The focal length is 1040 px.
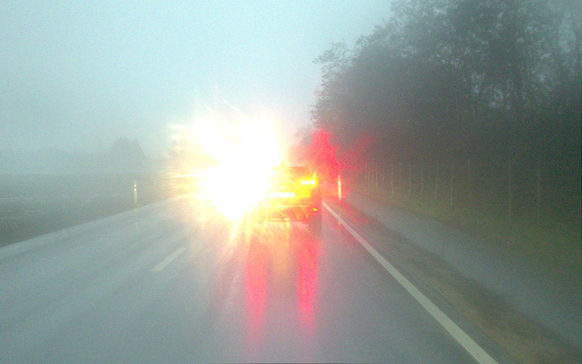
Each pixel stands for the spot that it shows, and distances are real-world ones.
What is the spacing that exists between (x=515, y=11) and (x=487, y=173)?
606 centimetres

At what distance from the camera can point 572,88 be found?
31165 mm

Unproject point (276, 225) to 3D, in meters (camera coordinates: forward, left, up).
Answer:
(21.94, 0.27, -0.98)

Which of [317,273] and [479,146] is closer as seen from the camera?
[317,273]

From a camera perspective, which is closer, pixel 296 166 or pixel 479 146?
pixel 296 166

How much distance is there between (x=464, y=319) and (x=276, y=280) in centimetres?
1198

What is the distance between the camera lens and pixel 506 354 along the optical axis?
896 centimetres

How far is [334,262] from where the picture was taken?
71.3ft

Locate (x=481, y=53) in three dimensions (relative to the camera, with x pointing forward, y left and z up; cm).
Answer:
(3880, -719, 463)

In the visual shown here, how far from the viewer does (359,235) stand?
21.9 m

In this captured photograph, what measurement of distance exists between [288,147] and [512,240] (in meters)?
5.66

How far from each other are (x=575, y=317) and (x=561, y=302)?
3.86 ft

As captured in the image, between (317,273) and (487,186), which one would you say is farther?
(487,186)

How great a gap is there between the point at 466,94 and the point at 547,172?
340 inches

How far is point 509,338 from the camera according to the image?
32.2 feet

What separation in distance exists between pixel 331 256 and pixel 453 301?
919cm

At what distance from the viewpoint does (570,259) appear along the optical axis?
18.5 meters

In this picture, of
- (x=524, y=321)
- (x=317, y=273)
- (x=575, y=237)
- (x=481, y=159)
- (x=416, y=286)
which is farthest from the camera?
(x=481, y=159)

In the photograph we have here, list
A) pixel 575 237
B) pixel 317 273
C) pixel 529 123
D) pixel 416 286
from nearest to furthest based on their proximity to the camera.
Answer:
pixel 416 286 < pixel 317 273 < pixel 575 237 < pixel 529 123

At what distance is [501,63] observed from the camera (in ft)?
126

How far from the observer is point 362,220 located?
21.8 m

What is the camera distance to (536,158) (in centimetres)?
3272

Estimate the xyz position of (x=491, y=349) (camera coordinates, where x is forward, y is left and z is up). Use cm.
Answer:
(825, -161, -135)
